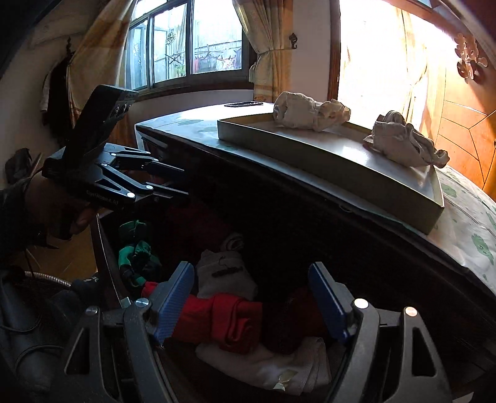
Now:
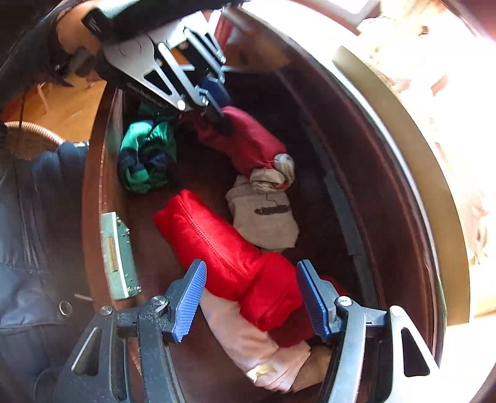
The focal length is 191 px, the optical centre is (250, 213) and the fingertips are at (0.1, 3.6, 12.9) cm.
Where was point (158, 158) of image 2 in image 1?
[147, 266]
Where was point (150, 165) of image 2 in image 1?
[143, 271]
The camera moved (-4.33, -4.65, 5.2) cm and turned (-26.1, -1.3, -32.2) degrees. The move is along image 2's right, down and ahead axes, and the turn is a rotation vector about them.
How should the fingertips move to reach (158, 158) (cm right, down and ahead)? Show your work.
Match in image 1: (147, 266)
Lens distortion: too large to triangulate
Depth ≈ 17.1 cm
Right of the camera ≈ -9.2 cm
Down from the camera ≈ -5.5 cm
From the fingertips = (right, down, depth) - fingertips = (-9.2, -5.5, 17.1) - (0.1, 3.6, 12.9) = (-9.3, -9.1, 4.2) cm
Would the fingertips close on that exact spot? no
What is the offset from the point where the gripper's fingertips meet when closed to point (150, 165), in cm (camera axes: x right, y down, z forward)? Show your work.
Match in image 1: (143, 271)
Lens distortion: too large to triangulate
Depth ≈ 17.0 cm
Right of the camera ≈ -10.1 cm
Down from the camera ≈ -4.9 cm
From the fingertips = (right, down, depth) - fingertips = (-10.1, -4.9, 17.0) - (0.1, 3.6, 12.9) = (-10.2, -8.5, 4.1) cm
Would the fingertips close on that exact spot? no
